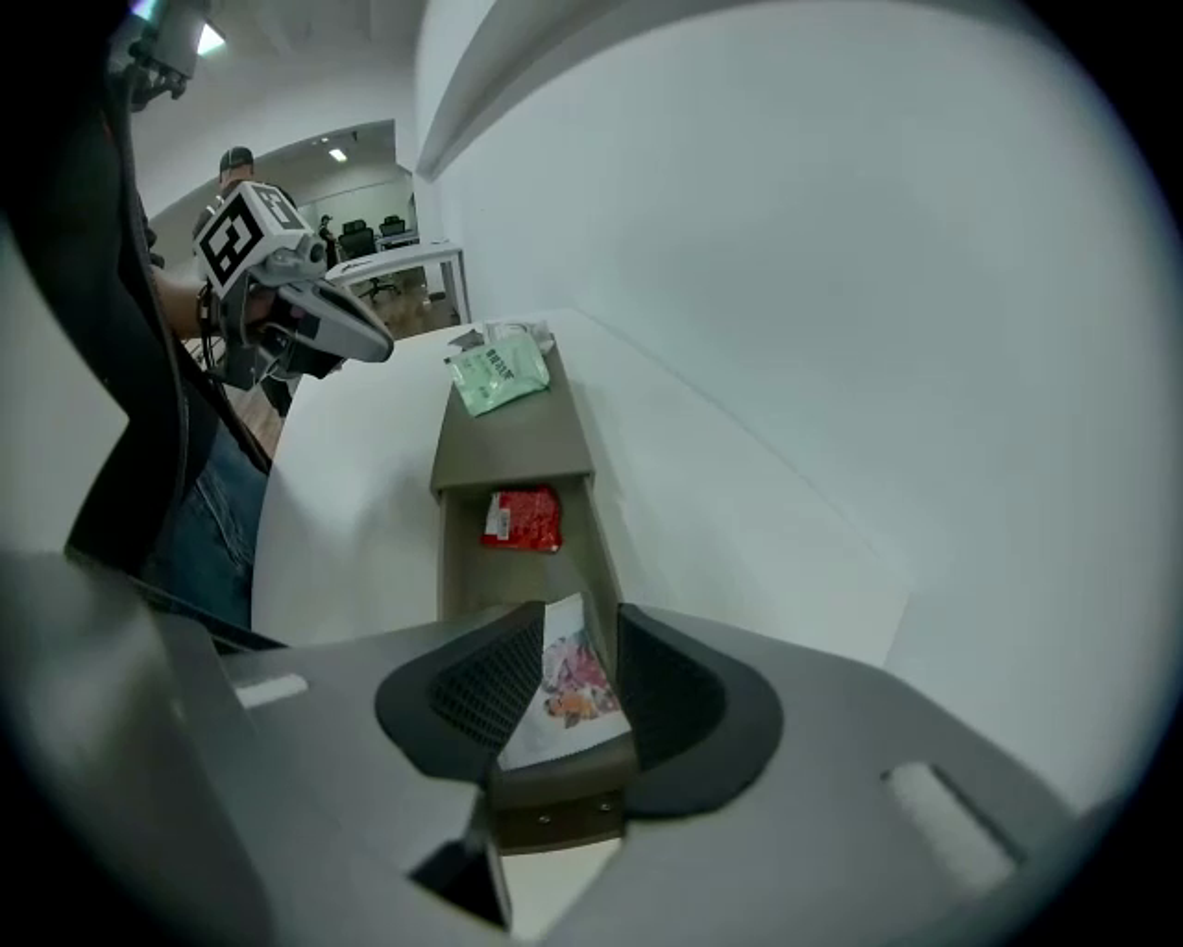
Operator: Width across the green packet, please. (in cm)
Robot: 9
